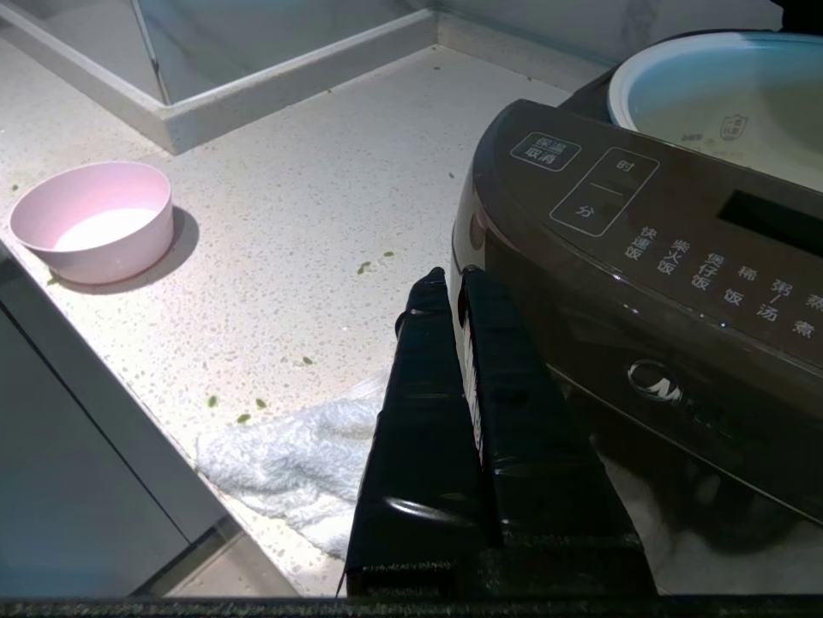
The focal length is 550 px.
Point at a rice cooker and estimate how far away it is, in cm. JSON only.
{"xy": [711, 220], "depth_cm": 17.0}
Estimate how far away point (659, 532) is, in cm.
19.7
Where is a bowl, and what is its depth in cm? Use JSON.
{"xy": [91, 220], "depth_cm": 47.9}
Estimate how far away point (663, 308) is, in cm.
15.4
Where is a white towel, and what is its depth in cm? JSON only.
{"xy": [285, 464], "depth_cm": 30.0}
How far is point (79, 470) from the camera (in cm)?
72.6
